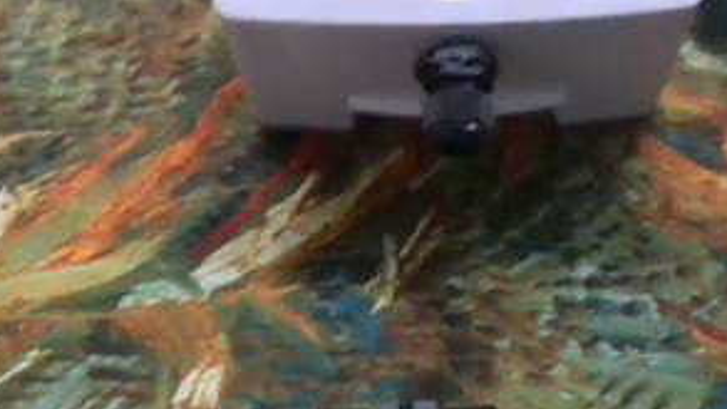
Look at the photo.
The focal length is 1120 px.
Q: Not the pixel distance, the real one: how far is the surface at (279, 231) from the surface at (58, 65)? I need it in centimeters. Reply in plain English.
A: My estimate is 12.4 cm.
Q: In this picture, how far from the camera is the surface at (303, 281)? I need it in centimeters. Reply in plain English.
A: I'd say 43.6 cm.
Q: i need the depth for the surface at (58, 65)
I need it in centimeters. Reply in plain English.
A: Maybe 48.0 cm.
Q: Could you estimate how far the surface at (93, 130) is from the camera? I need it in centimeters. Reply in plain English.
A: Roughly 46.8 cm from the viewpoint.
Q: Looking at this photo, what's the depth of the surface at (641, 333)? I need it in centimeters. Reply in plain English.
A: The depth is 42.1 cm.
